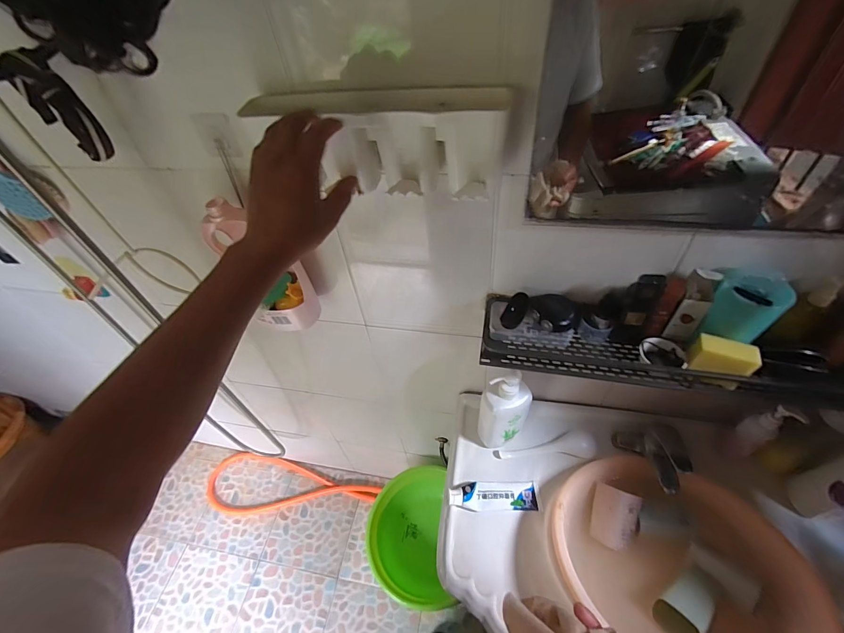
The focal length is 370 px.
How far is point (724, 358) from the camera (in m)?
0.485
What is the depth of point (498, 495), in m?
0.678
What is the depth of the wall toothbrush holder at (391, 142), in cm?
43.2
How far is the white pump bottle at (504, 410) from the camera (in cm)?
69.5
